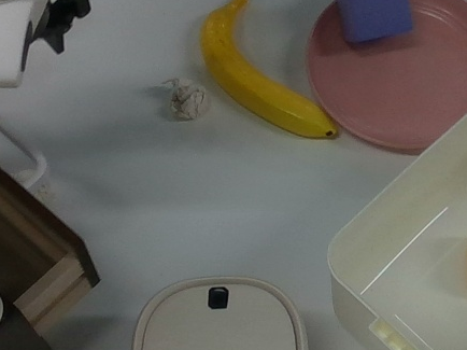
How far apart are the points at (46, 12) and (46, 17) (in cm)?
0.7
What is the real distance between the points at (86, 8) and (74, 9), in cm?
1.5
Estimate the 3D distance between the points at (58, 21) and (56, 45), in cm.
4.8
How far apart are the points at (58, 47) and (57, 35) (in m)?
0.026
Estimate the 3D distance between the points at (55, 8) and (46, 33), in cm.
3.5
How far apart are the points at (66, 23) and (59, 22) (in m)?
0.010
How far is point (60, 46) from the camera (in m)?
0.805
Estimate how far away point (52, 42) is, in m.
0.805
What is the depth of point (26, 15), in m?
0.600
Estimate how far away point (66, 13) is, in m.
0.770
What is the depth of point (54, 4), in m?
0.770
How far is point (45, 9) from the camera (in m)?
0.672
